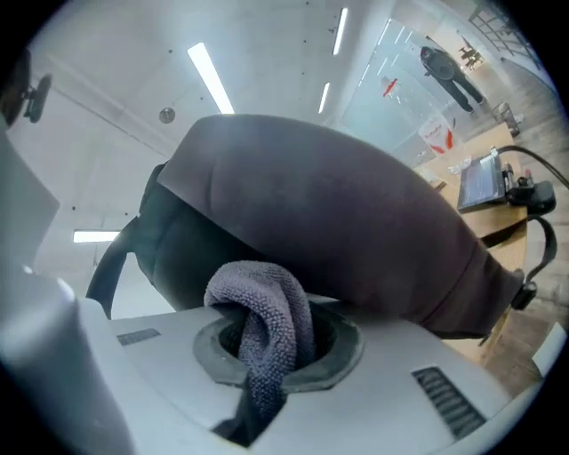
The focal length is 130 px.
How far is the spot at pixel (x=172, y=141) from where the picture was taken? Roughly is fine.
Approx. 74in.
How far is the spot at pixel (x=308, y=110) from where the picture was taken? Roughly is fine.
Approx. 166in.
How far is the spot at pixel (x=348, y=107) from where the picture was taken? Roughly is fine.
Approx. 143in.
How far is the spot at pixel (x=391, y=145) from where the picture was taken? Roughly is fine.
Approx. 142in.
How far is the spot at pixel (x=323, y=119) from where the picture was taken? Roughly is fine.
Approx. 170in.
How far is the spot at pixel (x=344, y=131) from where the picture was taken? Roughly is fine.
Approx. 186in.
